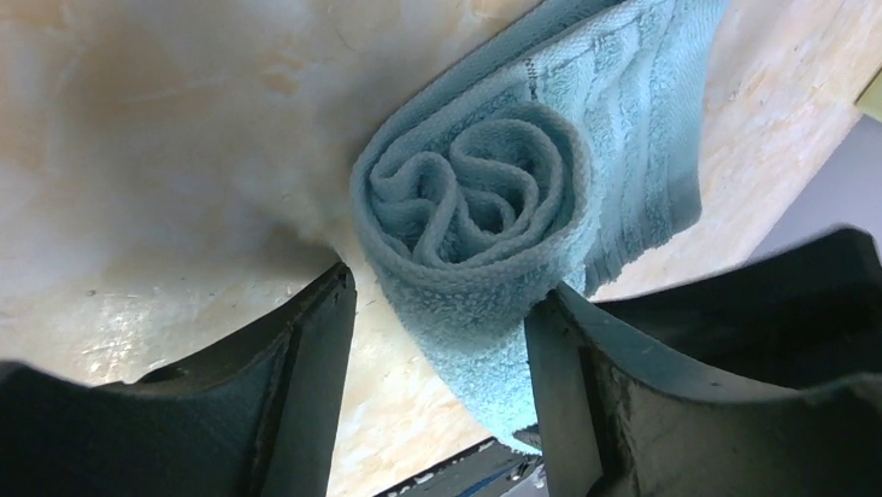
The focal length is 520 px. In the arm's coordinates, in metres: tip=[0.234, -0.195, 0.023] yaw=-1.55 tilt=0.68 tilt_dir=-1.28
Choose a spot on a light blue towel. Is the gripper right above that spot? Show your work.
Light blue towel: at (523, 176)
Going straight down, the gripper lands at: (435, 275)
Gap right in the image ~ 0.017 m
Gap up in the image ~ 0.035 m
Image right, in the arm's axes = (cos(yaw), sin(yaw)) = (cos(-1.55), sin(-1.55)) = (0.021, -1.000)
Image up, in the arm's axes = (-sin(yaw), cos(yaw)) = (1.000, 0.021)
Move = gap right * image right + gap up * image up = 0.017 * (0.021, -1.000) + 0.035 * (1.000, 0.021) = (0.035, -0.016) m
Target = tip + move = (0.234, -0.195) + (0.035, -0.016) = (0.269, -0.211) m
Length of the move = sqrt(0.035**2 + (-0.016)**2) = 0.038 m
Lined up (within 0.02 m)? 0.038 >= 0.02, so no
